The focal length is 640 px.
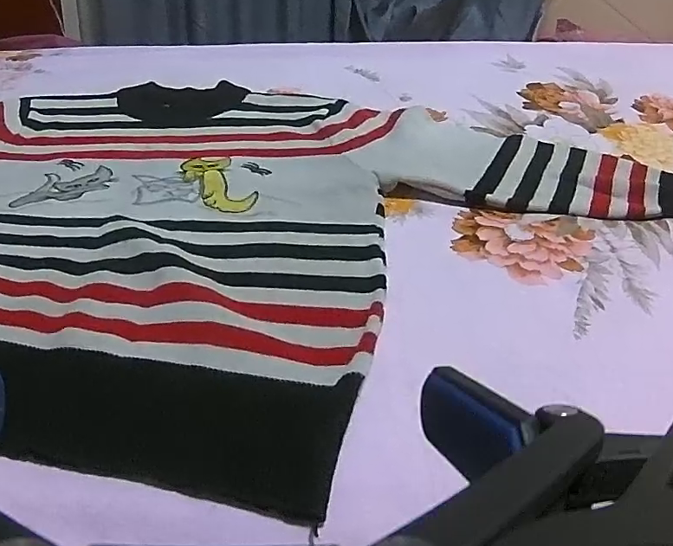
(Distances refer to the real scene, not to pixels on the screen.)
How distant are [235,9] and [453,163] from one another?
1.457m

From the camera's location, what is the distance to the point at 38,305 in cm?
42.2

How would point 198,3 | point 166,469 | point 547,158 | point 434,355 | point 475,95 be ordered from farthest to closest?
point 198,3, point 475,95, point 547,158, point 434,355, point 166,469

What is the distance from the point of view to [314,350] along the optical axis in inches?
15.78

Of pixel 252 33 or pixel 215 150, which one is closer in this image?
pixel 215 150

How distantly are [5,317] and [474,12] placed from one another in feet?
5.633

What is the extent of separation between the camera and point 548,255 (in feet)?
1.656

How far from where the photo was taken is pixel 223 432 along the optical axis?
1.135ft

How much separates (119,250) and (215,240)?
0.075 meters

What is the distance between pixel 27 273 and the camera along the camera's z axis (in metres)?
0.450

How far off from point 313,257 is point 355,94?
1.187ft

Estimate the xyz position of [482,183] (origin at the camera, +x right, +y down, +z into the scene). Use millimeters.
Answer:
(139, -83, 598)

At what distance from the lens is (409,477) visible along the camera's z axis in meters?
0.330

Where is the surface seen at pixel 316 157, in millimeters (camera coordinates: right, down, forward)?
(-18, -112, 622)

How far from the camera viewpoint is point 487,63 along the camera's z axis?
2.918ft

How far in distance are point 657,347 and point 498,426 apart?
36.9 centimetres

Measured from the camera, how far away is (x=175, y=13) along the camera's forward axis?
5.977ft

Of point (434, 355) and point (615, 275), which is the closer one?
point (434, 355)

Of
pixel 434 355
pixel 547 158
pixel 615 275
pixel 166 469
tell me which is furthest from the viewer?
pixel 547 158

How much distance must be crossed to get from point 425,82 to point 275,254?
0.439 m

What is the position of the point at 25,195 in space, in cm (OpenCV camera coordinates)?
(-28.9, -7.1, 55.0)

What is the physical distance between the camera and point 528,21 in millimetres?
1753

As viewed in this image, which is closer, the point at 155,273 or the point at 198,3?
the point at 155,273
